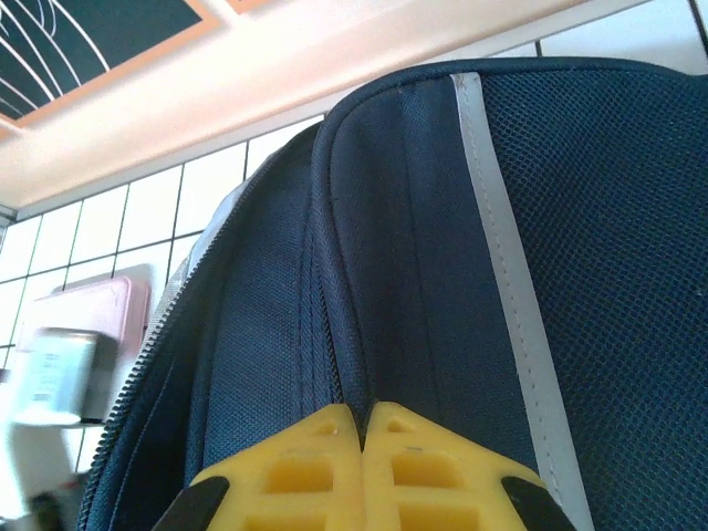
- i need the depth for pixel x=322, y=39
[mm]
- ~395mm
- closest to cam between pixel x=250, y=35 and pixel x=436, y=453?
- pixel x=436, y=453
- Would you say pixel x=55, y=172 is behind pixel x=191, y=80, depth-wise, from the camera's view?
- yes
